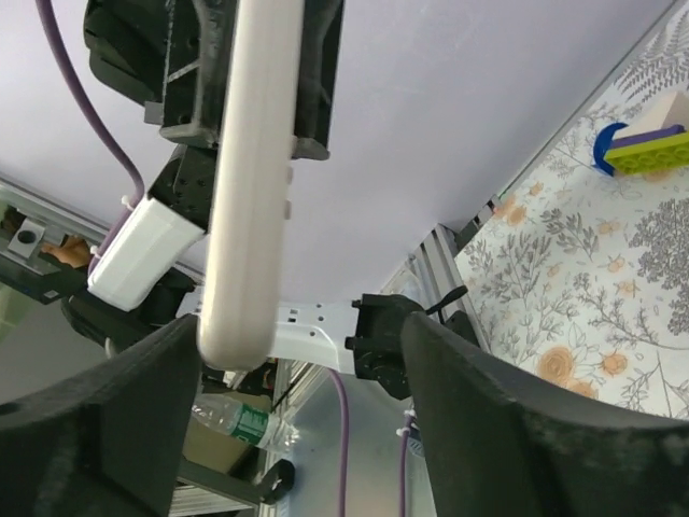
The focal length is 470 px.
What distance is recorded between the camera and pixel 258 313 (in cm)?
9.6

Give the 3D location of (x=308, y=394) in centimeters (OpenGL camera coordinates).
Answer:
(-7.3, -26.9, -91.3)

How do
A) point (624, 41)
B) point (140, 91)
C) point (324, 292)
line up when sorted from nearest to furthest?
point (140, 91) < point (624, 41) < point (324, 292)

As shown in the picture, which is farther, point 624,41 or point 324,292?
point 324,292

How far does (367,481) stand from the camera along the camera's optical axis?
0.601m

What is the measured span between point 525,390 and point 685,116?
0.449 meters

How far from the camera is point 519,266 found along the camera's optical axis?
54.7 centimetres

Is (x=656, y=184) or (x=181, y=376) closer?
(x=181, y=376)

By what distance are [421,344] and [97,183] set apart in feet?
2.410

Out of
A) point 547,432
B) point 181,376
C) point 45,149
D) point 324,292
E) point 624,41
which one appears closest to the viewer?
point 547,432

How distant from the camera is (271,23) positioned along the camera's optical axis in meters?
0.116

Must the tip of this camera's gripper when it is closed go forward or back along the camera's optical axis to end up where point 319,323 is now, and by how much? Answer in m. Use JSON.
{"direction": "forward", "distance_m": 0.317}

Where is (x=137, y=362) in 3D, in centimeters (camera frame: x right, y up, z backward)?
(-4.4, -2.2, -9.5)

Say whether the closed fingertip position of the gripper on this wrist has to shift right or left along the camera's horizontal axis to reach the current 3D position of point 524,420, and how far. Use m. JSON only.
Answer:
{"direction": "right", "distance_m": 0.040}

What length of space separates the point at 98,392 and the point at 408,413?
550 millimetres

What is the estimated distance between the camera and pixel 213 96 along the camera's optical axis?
131mm

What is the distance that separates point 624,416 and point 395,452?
555 mm

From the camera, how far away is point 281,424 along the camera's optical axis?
0.873 meters

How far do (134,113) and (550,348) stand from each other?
2.037ft

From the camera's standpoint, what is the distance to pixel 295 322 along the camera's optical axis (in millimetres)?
466

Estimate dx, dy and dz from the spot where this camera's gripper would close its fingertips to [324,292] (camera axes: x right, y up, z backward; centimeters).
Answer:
(-2.5, -4.2, -69.8)

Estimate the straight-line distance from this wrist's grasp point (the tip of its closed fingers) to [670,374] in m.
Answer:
0.321

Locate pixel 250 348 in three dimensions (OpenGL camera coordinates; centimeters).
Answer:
(-2.0, -1.9, -9.6)

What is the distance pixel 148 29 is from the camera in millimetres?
242

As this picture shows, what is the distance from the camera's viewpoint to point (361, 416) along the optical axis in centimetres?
69.7

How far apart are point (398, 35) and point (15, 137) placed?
58.6cm
